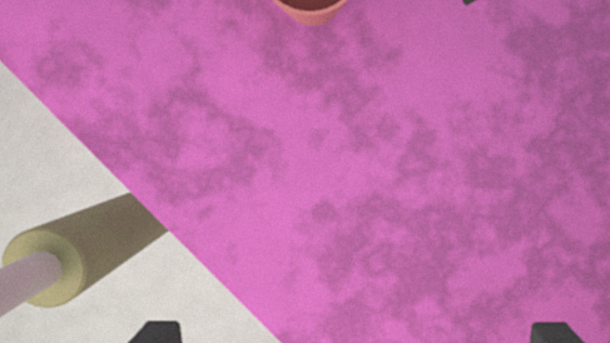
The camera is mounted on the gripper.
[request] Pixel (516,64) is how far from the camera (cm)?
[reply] About 48.7 cm.
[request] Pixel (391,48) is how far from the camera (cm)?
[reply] About 49.1 cm.
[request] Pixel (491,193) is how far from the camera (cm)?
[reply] About 50.3 cm.
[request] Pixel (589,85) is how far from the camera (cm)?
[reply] About 48.6 cm.
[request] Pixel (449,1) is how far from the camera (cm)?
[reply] About 48.3 cm.
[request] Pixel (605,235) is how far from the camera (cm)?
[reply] About 50.3 cm.
